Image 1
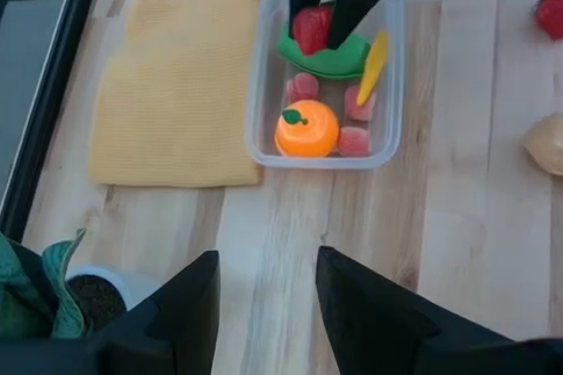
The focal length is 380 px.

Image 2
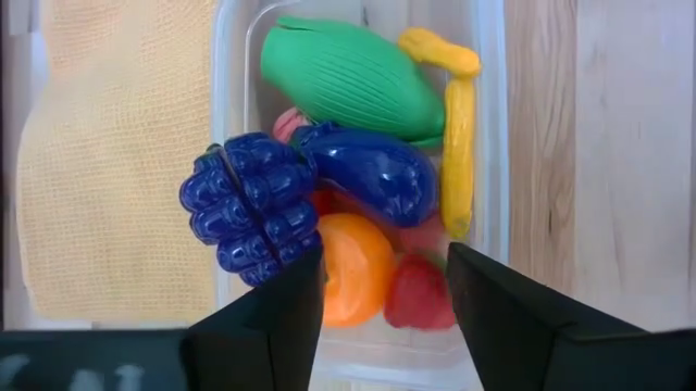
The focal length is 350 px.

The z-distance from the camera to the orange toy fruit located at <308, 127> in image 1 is 12 inches.
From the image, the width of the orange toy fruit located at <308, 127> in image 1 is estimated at 2 inches.
